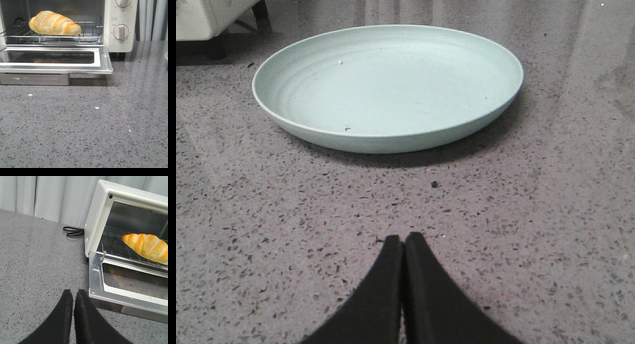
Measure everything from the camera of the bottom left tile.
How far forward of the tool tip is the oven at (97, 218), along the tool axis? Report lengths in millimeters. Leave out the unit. 315
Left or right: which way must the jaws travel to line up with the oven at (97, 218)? right
